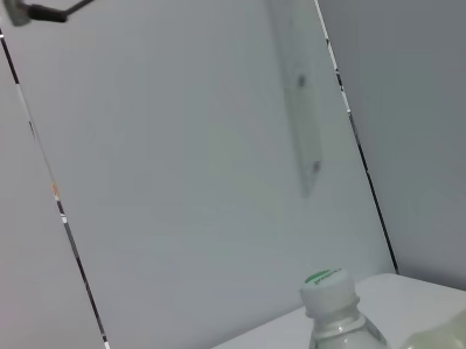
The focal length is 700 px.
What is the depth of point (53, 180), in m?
0.859
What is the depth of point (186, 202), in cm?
91.5
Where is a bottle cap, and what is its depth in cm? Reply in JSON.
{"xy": [326, 291], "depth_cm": 40.8}
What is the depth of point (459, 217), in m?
0.829
